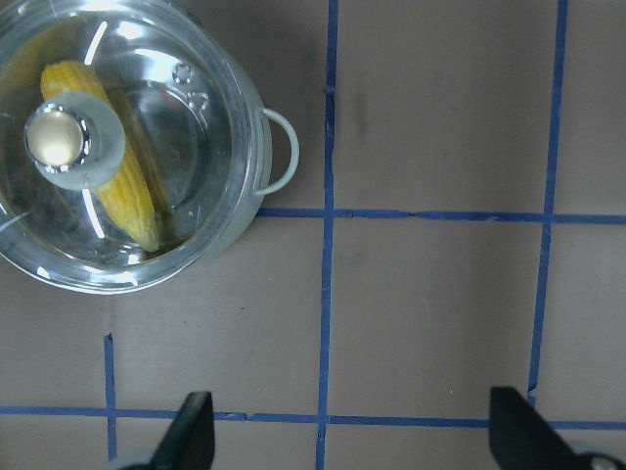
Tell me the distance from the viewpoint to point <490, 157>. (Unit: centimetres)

48.1 cm

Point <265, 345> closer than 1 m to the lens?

yes

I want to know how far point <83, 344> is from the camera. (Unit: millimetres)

514 mm

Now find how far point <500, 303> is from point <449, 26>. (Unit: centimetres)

29.7 cm

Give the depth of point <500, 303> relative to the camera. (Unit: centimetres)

50.0 cm

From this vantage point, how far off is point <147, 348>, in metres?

0.513 m

